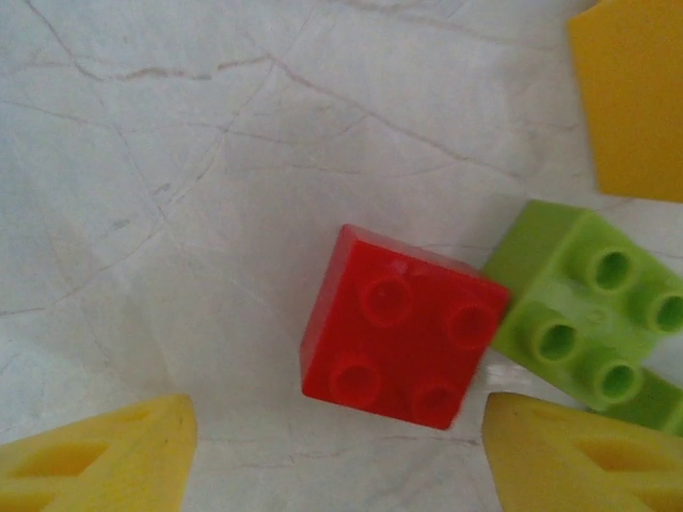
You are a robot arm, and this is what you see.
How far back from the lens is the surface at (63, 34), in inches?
Around 3.1 inches

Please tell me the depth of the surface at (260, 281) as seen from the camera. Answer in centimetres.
Around 9.2 centimetres

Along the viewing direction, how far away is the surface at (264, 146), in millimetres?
Around 86 millimetres

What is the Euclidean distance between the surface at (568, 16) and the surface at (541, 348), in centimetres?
Around 6.8 centimetres

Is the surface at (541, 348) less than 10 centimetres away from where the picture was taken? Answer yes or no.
Yes

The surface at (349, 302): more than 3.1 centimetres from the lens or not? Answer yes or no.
Yes

